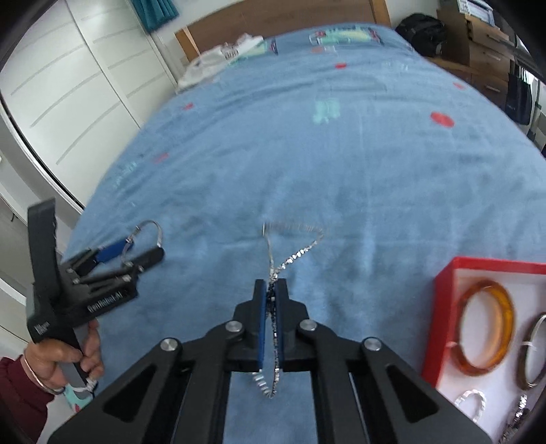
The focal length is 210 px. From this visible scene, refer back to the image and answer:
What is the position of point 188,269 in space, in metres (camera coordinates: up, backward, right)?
(-0.041, -0.202, -0.085)

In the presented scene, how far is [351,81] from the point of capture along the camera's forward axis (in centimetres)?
35.6

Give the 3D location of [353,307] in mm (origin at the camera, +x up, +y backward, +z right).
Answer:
(-54, -130, 58)

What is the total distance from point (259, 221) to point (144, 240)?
179 millimetres

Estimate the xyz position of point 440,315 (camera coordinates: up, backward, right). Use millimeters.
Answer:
(-55, -91, 108)

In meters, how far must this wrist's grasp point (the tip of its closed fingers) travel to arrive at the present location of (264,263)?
0.05

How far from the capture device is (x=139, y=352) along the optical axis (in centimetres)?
16.9

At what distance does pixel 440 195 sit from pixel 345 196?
10.1 centimetres

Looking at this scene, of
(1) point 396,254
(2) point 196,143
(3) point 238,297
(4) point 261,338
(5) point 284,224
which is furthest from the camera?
(2) point 196,143

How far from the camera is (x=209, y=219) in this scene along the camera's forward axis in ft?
0.75

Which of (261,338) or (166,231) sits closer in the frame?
(261,338)

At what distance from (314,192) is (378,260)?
0.303 feet

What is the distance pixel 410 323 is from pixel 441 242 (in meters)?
0.07

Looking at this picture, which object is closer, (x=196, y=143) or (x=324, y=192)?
(x=324, y=192)

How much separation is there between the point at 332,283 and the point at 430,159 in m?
0.19

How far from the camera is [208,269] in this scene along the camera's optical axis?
0.19m

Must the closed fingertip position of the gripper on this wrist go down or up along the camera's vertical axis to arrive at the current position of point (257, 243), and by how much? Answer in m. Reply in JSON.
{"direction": "up", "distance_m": 0.024}

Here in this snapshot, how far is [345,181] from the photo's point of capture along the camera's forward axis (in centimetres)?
19.8

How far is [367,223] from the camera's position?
6.43 inches

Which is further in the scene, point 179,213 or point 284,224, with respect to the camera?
point 179,213

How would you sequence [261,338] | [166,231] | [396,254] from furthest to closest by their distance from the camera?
[166,231] → [396,254] → [261,338]

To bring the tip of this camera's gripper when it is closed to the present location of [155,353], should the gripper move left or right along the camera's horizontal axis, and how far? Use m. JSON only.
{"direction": "left", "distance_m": 0.042}

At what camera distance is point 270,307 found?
0.375 ft

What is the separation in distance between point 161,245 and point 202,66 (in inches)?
50.16

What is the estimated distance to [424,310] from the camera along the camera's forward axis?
109 millimetres

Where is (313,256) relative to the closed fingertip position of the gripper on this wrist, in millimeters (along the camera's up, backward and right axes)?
(15, -34, 33)

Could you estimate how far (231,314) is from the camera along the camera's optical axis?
0.522 feet
